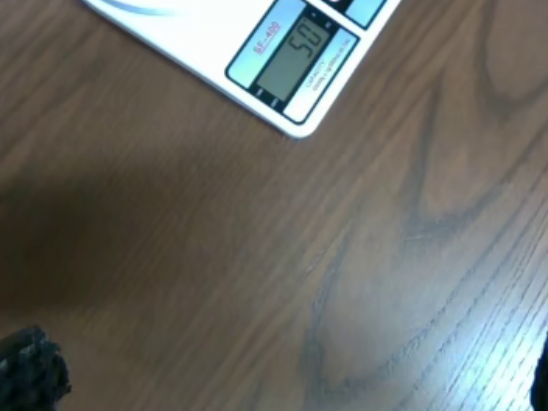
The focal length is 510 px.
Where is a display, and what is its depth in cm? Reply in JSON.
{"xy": [304, 44], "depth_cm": 30.3}
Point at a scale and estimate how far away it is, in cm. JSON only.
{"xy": [265, 19], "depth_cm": 30.1}
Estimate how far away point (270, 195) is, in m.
0.305
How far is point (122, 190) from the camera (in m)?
0.301
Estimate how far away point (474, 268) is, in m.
0.303
